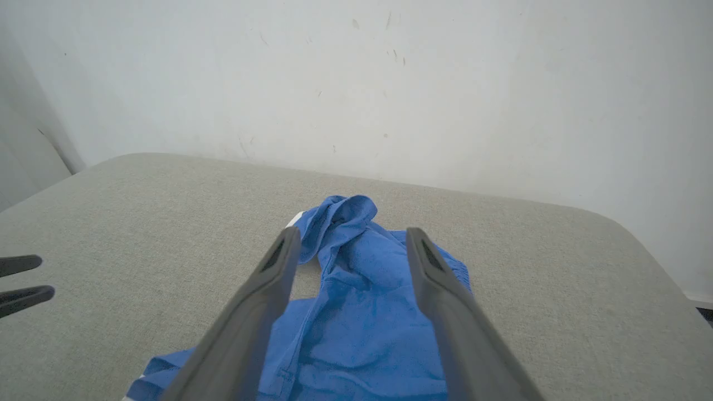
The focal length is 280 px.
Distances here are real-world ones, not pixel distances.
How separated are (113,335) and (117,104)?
80.6 cm

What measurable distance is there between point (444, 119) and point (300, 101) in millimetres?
322

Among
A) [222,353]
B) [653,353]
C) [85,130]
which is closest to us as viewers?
[222,353]

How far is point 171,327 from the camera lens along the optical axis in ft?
0.88

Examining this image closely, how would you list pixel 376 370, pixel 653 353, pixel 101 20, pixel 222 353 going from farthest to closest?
pixel 101 20 → pixel 653 353 → pixel 376 370 → pixel 222 353

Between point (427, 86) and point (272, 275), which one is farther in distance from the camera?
point (427, 86)

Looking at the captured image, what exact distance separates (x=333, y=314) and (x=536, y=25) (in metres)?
0.54

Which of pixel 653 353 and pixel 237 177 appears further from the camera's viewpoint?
pixel 237 177

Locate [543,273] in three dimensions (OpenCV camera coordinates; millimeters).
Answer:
(232, 91, 332)

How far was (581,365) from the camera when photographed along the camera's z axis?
239mm

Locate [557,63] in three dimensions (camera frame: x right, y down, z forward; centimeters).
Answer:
(35.1, -23.4, 46.2)

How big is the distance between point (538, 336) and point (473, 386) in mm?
278

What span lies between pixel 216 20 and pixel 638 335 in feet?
2.77

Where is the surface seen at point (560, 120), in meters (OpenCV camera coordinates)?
(0.391, -0.150, 0.511)

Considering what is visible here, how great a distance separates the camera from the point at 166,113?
0.76 m

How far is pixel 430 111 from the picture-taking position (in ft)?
1.86

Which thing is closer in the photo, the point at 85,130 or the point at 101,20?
the point at 101,20

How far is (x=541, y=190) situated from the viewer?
59.8cm

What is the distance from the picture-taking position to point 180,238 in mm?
360

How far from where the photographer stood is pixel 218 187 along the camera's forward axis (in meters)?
0.48

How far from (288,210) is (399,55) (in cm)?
36.4

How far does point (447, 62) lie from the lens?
1.666 feet

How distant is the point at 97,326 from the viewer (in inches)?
10.67
